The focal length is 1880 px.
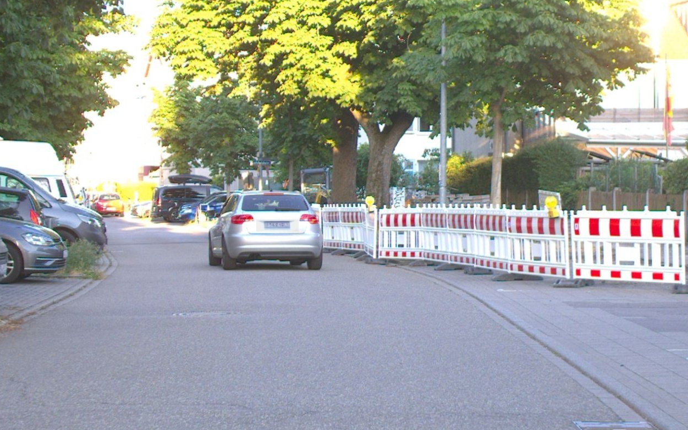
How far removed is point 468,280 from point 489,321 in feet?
28.6

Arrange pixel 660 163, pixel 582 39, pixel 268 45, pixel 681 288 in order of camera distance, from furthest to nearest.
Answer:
pixel 268 45, pixel 660 163, pixel 582 39, pixel 681 288

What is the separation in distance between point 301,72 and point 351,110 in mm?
3828

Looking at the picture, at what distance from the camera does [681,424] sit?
40.0 ft

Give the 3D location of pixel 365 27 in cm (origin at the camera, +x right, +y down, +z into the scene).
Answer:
(58, -504, 5092)

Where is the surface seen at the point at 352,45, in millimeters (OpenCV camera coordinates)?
(241, -4768, 53267)

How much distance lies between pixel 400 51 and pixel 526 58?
56.6 feet

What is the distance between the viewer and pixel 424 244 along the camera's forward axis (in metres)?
36.7

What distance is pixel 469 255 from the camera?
110ft

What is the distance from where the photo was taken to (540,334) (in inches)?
772

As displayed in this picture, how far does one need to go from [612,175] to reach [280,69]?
42.8 ft

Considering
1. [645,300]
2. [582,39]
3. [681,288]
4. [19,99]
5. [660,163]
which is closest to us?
[645,300]

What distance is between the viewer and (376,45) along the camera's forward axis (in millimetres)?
52444

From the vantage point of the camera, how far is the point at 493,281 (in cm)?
2981

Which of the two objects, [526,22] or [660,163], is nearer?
[526,22]

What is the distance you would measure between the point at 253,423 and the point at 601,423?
236 cm

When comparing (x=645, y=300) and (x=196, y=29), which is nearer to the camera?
(x=645, y=300)

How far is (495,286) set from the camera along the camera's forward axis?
28.2 metres

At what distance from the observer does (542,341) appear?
18928 mm

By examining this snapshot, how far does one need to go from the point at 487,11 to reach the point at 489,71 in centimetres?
329

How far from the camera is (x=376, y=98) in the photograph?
52253 mm

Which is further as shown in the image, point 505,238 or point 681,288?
point 505,238

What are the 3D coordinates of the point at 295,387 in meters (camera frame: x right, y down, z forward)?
(-0.36, 1.27, 13.95)
